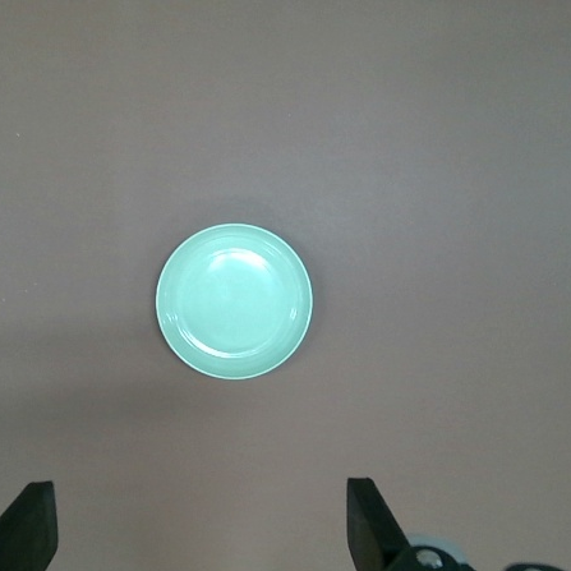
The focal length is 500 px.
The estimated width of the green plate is 8in.
